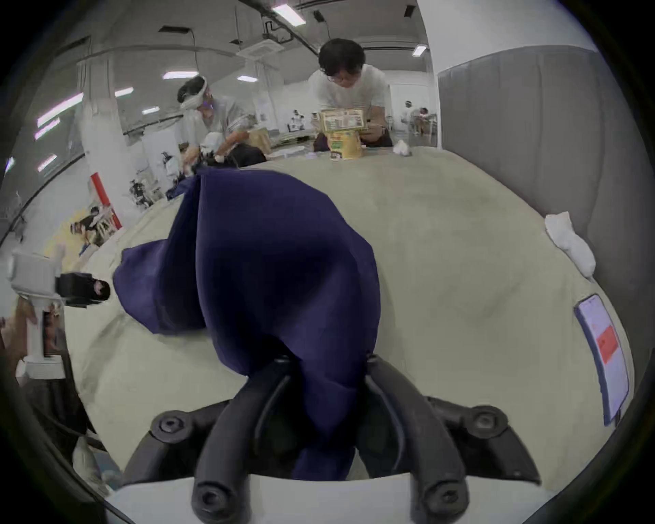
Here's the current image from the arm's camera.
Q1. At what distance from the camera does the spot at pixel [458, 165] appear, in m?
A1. 0.466 m

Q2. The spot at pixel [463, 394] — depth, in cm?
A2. 9.1 cm

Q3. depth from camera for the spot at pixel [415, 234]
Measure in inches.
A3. 9.0 in

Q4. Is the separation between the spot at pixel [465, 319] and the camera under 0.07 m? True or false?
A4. False

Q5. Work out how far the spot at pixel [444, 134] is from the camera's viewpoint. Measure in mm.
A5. 633 mm

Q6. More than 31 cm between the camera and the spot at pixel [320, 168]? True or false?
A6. True

